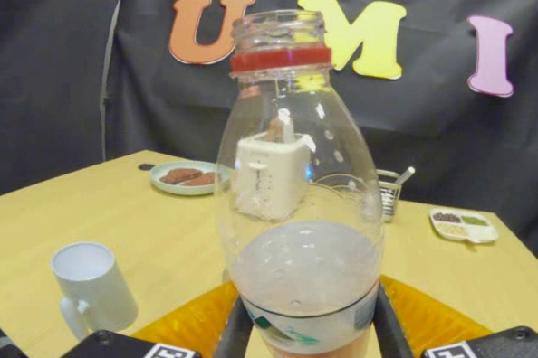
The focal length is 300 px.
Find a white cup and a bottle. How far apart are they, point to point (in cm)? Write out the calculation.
White cup: at (98, 306), depth: about 21.9 cm
Bottle: at (299, 199), depth: about 8.9 cm
Offset in the image plane: about 27.1 cm
Depth offset = 21.9 - 8.9 = 13.0 cm
Straight-line distance = sqrt(offset in the image plane^2 + depth offset^2) = sqrt(27.1^2 + 13.0^2) = 30.1 cm
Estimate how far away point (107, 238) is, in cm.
43.4
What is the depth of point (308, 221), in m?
0.091
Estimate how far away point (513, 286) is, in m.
0.375
